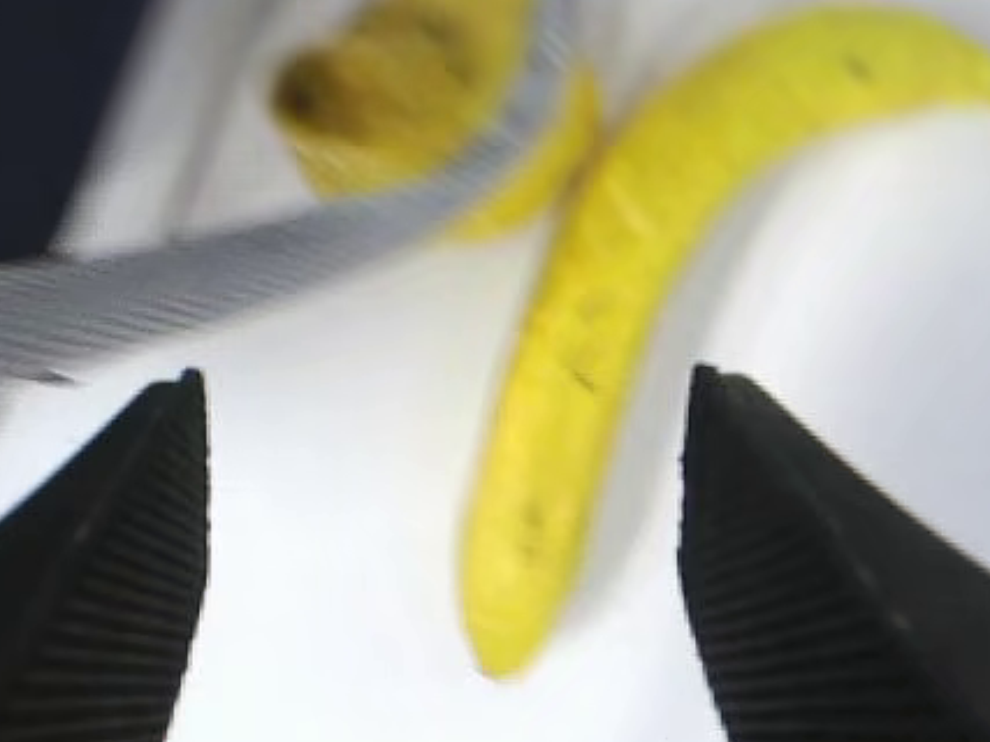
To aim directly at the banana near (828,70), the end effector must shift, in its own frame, down.
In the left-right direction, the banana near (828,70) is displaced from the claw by 4.4 inches right.
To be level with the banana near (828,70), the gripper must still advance 7.9 inches.
